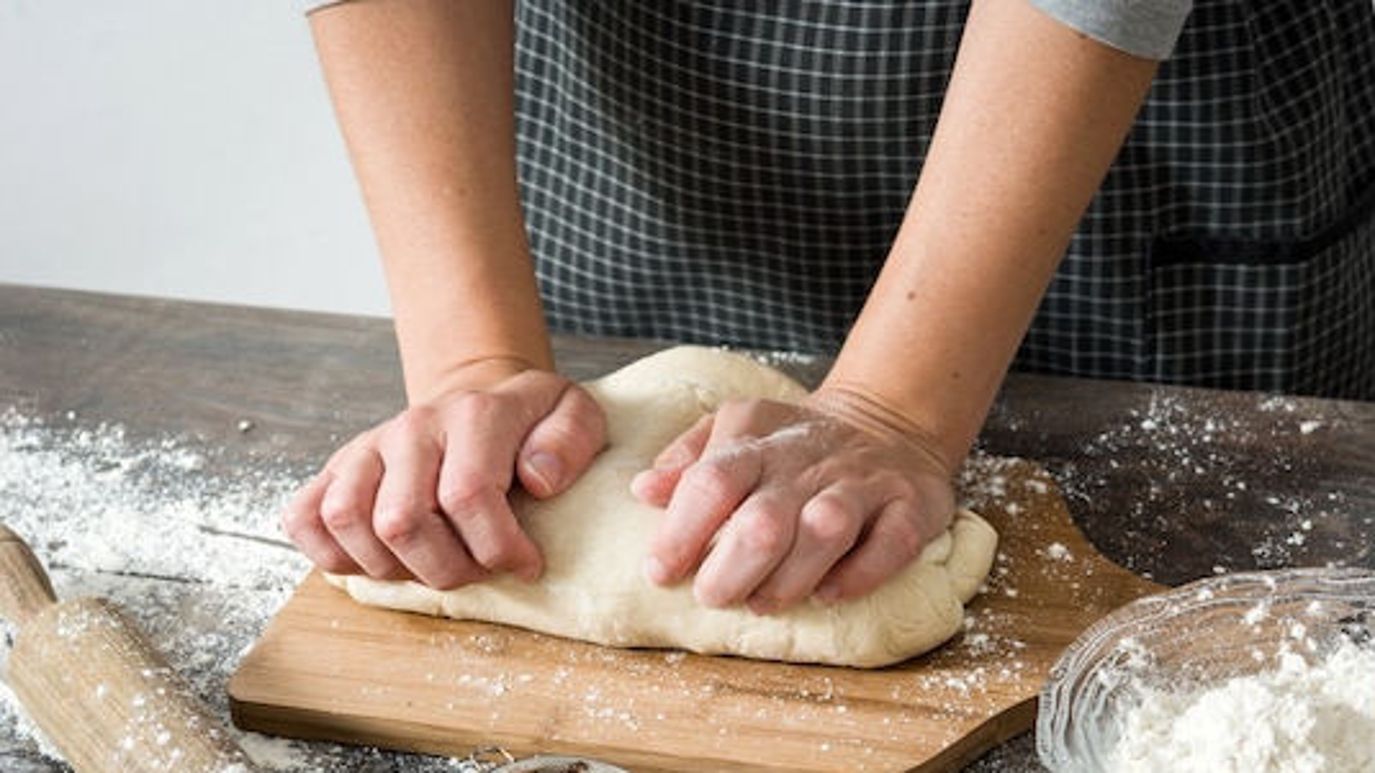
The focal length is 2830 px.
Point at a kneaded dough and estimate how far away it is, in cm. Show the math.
Pixel: (625, 527)
Opposite edges: (332, 579), (980, 584)
Apparent span = √((980 − 332)² + (584 − 579)²) = 648 px
Real span ≈ 25.7 cm
Depth = focal length × real span / apparent span = 2830 × 25.7 / 648 = 112.2 cm
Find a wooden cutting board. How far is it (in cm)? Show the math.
Pixel: (700, 692)
Opposite edges: (237, 715), (1147, 591)
Apparent span = √((1147 − 237)² + (715 − 591)²) = 918 px
Real span ≈ 35.2 cm
Depth = focal length × real span / apparent span = 2830 × 35.2 / 918 = 108.5 cm
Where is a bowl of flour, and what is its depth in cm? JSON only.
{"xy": [1312, 738], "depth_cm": 97.0}
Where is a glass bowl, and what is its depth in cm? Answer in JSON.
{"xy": [1317, 625], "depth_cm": 106.9}
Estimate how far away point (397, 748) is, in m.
1.069
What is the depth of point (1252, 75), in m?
1.269
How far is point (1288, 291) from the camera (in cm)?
132.6
